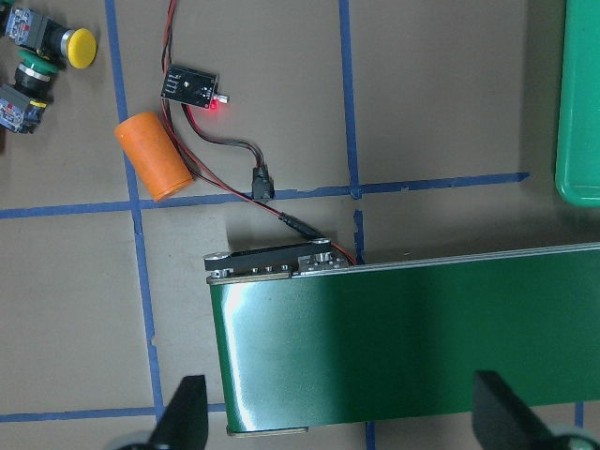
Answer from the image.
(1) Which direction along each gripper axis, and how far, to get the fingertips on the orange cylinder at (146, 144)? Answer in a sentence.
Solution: Move 6.6 inches left, 4.2 inches up and 10.9 inches forward.
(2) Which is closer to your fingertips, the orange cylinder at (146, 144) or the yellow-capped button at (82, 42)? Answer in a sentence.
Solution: The answer is the orange cylinder.
